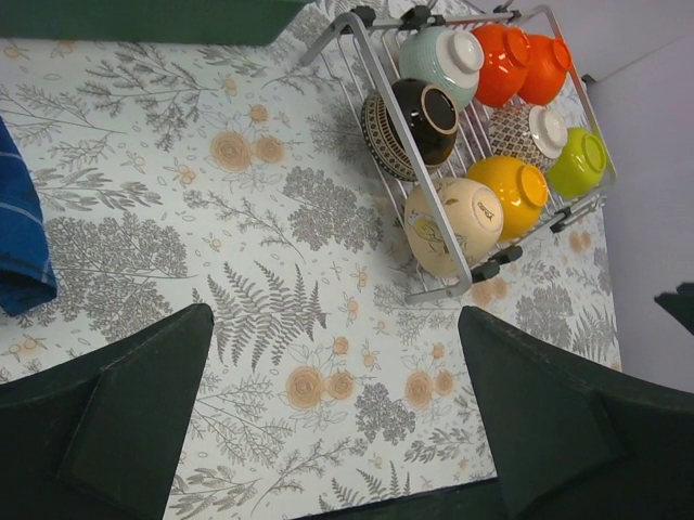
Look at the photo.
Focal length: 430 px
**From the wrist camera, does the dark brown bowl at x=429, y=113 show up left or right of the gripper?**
right

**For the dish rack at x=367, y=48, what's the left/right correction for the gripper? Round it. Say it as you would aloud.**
three centimetres to the right

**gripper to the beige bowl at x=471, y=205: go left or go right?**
right

